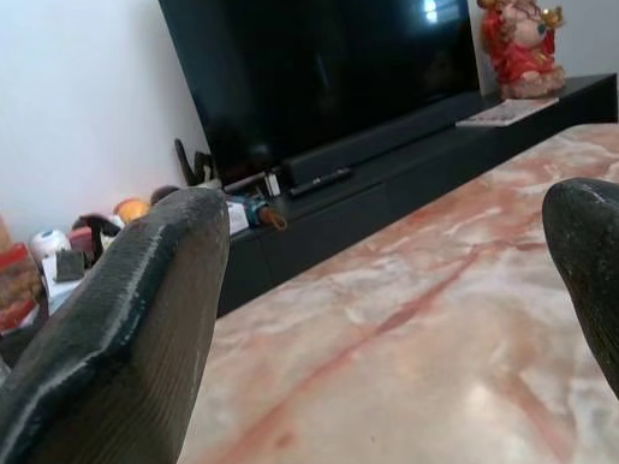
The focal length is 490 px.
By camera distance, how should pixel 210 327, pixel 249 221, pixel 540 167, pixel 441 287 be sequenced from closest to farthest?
pixel 210 327
pixel 441 287
pixel 540 167
pixel 249 221

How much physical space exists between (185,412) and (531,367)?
0.263 metres

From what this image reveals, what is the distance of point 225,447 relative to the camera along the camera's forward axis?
29.8cm

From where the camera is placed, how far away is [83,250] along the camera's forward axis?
1029 millimetres

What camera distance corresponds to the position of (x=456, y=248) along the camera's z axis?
0.453m

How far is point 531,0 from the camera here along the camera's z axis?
5.243 feet

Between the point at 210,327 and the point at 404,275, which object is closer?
the point at 210,327

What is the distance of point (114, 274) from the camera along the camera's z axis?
0.065 meters

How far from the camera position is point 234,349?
403 millimetres

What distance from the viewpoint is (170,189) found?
54.19 inches

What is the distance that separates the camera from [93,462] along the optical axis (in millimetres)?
61

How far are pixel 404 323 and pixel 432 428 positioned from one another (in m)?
0.107

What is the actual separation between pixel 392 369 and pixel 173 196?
0.860ft

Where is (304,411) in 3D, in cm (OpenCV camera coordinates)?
(-0.3, 11.4, 30.8)

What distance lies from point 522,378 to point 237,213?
3.011 feet

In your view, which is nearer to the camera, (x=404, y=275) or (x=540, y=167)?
(x=404, y=275)

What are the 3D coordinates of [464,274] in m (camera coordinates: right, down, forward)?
(0.130, 0.036, 0.404)

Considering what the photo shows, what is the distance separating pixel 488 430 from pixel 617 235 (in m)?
0.212

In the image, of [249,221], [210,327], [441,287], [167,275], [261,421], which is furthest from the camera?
[249,221]

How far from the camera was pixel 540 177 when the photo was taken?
22.10 inches

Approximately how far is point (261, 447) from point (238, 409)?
4.5 cm

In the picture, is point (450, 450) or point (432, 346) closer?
point (450, 450)

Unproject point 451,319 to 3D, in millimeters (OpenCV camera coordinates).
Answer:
(103, 64, 351)
